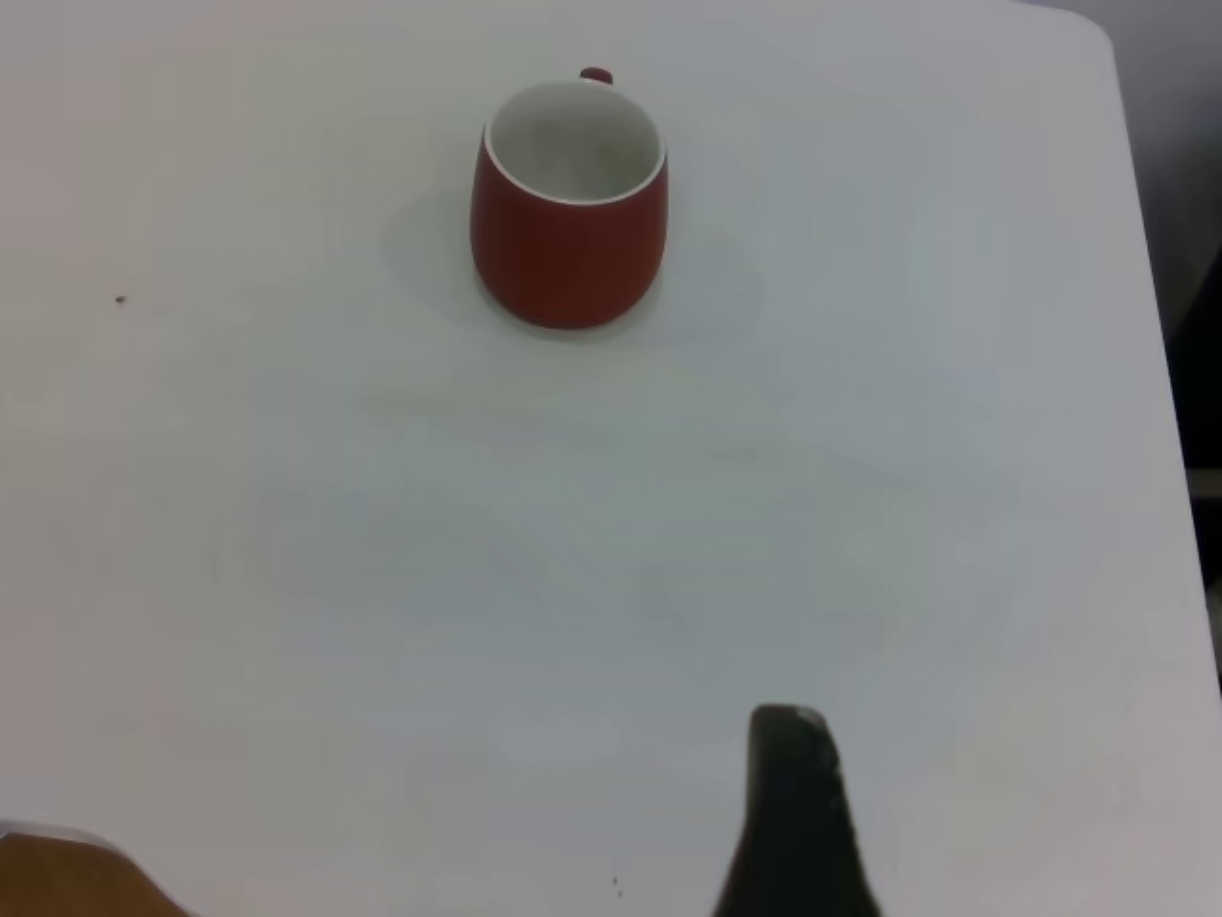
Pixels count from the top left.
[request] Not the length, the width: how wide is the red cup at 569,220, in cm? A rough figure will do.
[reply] 9 cm
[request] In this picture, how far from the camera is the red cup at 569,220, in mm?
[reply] 508 mm
